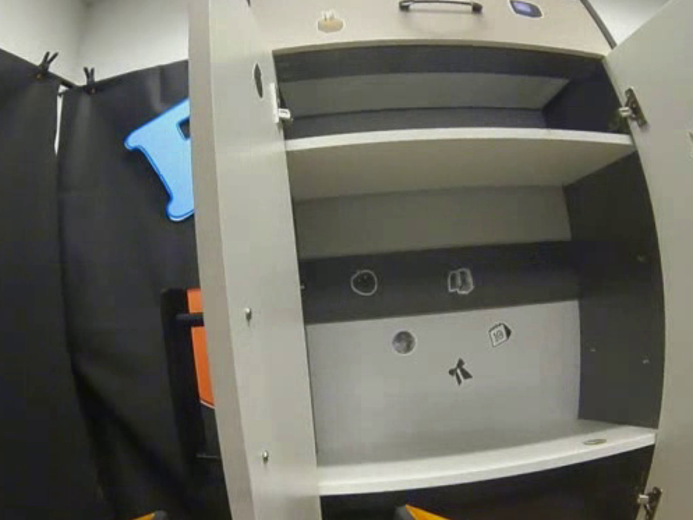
Give the 3D distance separating the cabinet seen at (x=463, y=464) and the spot at pixel (x=234, y=328). No need to be exact.
=> ~385 millimeters
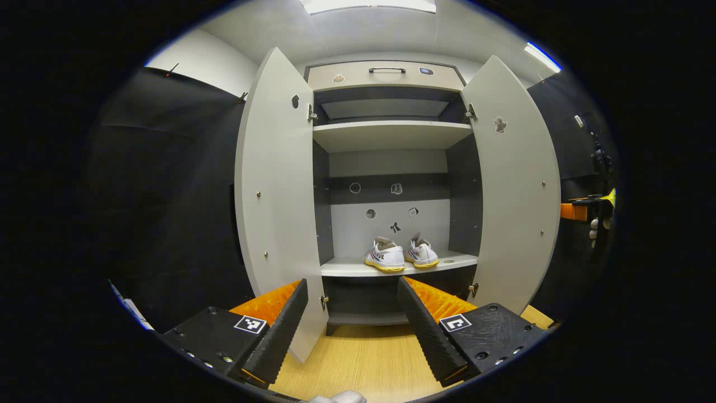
Give the 3D distance separating the spot at pixel (x=302, y=272) and the drawer seen at (x=386, y=76). No need to be exact.
=> ~616 millimeters
